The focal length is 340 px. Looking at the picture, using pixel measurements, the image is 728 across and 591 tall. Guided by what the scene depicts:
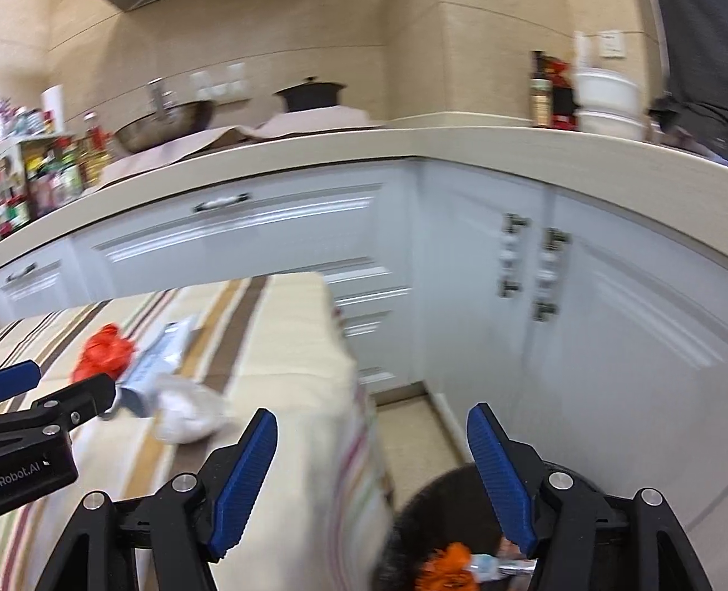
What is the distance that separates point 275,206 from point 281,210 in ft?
0.049

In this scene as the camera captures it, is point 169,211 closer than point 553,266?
No

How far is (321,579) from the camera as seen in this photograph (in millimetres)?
128

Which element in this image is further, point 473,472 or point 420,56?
point 420,56

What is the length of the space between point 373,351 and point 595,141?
0.739 m

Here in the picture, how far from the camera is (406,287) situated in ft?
2.701

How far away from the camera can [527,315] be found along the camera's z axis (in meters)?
0.431

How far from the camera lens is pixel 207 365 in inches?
10.56

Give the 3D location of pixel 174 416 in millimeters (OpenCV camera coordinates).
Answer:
(-115, 71, 174)

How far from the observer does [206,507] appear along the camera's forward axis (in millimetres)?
64

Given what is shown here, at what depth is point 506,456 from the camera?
8.0 centimetres

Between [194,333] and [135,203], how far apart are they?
0.443 m

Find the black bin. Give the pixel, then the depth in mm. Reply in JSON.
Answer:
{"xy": [422, 510], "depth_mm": 309}

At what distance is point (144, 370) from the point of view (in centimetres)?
22.7

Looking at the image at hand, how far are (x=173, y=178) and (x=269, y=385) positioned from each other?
539mm

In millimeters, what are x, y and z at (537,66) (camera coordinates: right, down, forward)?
(408, -569, 609)

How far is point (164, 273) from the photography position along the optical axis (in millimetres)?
653

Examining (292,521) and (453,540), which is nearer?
(292,521)
